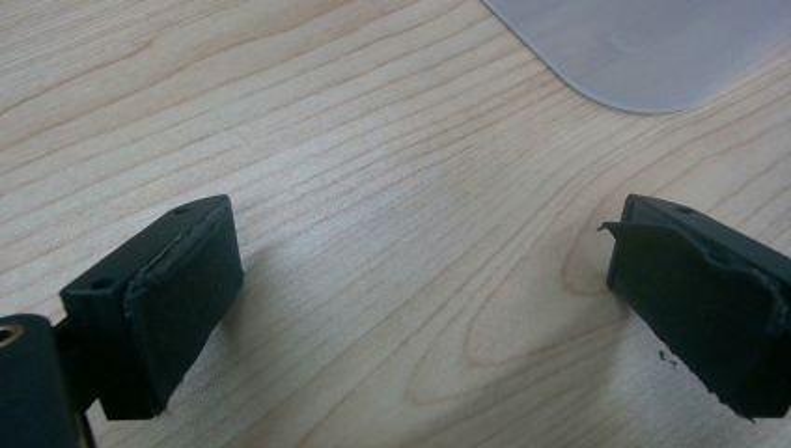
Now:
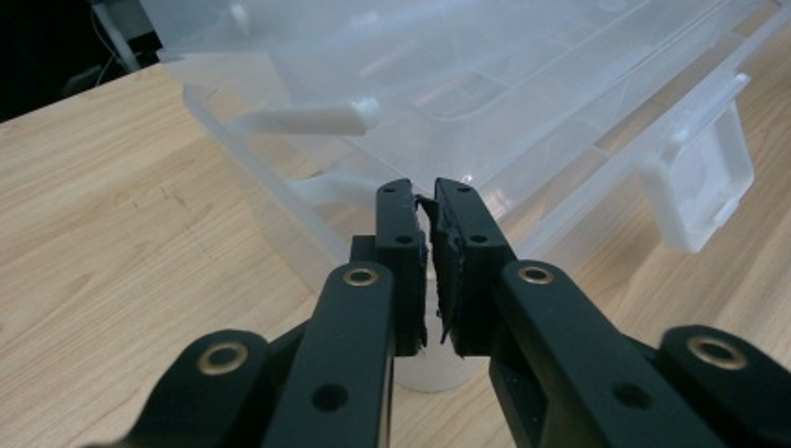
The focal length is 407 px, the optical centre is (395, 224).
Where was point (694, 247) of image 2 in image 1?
out of view
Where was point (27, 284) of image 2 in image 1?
out of view
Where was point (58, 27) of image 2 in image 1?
out of view
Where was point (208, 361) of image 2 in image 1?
on the gripper
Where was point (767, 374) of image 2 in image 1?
on the gripper
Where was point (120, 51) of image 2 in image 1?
out of view
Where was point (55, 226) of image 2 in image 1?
out of view
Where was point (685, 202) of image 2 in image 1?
out of view
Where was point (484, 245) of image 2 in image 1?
on the gripper
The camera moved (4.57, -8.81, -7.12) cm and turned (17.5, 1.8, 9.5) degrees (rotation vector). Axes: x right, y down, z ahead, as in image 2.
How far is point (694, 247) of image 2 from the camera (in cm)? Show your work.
Match in image 1: out of view, so can't triangulate
Depth by eye ≈ 18.4 cm
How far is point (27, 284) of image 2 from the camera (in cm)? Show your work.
Match in image 1: out of view, so can't triangulate
Depth by eye ≈ 25.3 cm
